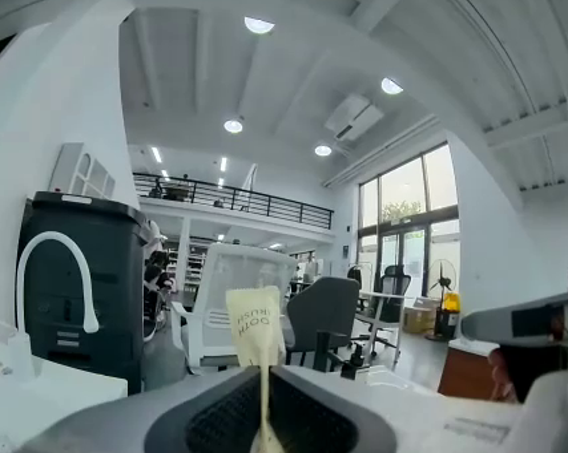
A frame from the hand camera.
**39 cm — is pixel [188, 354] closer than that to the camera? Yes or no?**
no

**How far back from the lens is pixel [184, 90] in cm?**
Looks like 463 cm.

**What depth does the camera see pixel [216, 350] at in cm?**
I'd say 68 cm.

